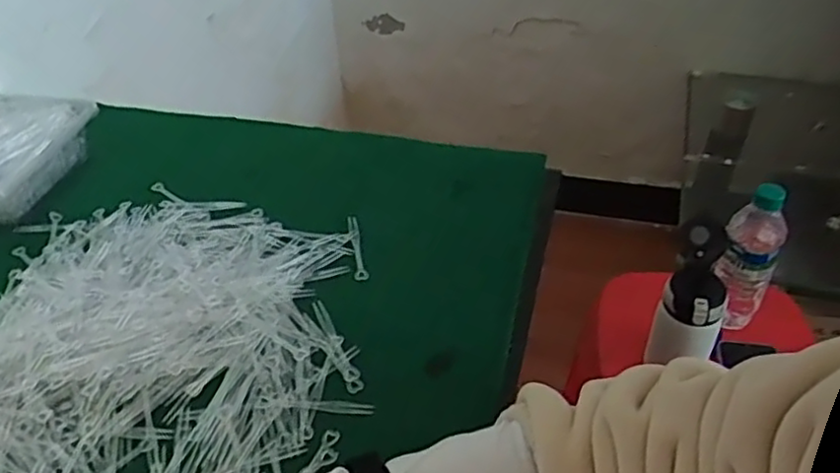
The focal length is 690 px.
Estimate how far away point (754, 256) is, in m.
0.857
